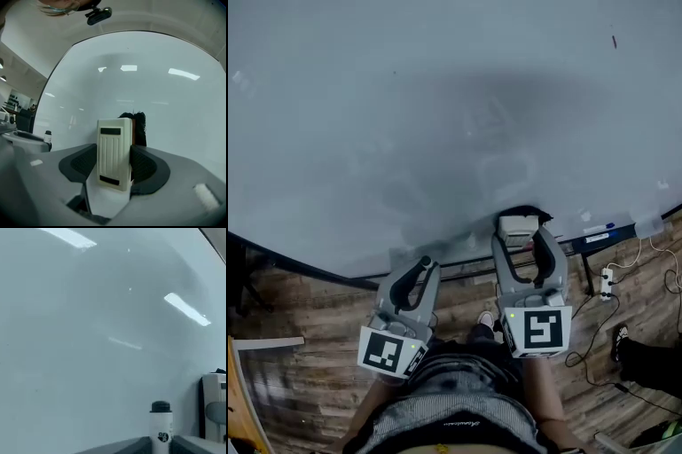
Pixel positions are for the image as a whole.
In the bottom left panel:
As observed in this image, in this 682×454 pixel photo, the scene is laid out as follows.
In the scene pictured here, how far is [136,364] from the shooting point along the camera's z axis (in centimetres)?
14.6

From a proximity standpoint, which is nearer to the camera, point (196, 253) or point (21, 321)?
point (21, 321)

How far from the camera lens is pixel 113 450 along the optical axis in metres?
0.076

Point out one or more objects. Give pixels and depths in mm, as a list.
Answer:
- black cap [161,408]: 98 mm

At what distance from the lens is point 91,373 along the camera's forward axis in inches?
4.87

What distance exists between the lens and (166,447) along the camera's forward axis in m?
0.086

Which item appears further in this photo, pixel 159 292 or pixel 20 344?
pixel 159 292

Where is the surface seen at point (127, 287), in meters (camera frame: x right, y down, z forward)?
(0.015, -0.060, 0.165)

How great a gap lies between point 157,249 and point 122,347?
179 millimetres

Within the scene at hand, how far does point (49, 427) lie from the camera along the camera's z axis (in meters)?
0.099

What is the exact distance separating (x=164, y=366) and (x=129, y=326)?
6.2 cm

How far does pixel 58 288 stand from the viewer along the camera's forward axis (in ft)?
0.421

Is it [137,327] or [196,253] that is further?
[196,253]

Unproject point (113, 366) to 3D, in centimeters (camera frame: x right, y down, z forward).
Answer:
(0.0, 2.3, 13.4)

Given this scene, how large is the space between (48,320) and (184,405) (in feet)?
0.582

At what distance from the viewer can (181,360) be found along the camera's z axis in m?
0.179

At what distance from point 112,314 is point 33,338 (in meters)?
0.072

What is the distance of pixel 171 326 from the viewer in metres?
0.184
